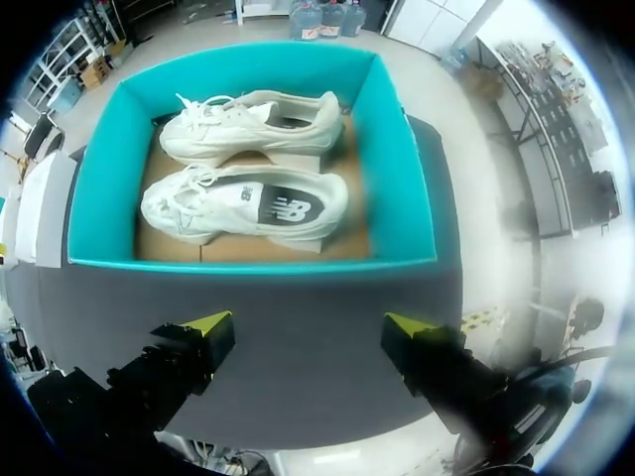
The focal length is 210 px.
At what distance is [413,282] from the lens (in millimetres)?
320

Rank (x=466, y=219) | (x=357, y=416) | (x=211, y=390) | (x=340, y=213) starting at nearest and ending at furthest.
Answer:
(x=340, y=213) → (x=211, y=390) → (x=357, y=416) → (x=466, y=219)

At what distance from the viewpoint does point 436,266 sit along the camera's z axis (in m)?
0.328

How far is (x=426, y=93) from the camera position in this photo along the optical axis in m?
1.361

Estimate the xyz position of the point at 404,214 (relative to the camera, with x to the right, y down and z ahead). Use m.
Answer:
(0.101, -0.026, 0.210)

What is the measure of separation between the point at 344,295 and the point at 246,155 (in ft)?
0.877

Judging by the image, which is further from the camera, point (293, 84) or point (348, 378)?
point (348, 378)

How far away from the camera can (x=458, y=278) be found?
333mm

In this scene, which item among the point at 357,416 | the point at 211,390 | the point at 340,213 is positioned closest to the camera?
the point at 340,213

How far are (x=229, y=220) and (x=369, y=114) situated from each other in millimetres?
242

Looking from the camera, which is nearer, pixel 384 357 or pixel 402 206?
pixel 402 206

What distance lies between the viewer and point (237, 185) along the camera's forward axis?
0.214 meters

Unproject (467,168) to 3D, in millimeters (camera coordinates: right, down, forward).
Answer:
(1298, -590, 1303)

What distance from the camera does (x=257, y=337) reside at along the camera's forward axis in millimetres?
284

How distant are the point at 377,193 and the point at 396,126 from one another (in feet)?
0.322

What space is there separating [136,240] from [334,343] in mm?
372

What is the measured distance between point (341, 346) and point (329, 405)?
0.123 metres

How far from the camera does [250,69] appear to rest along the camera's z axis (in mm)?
220

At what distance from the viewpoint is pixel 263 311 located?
0.290 m

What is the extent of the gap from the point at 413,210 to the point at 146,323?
434 millimetres

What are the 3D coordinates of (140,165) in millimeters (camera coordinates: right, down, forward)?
(-305, -133, 265)

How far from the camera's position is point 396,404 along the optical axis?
29.3 centimetres

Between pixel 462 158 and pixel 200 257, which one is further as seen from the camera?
pixel 462 158
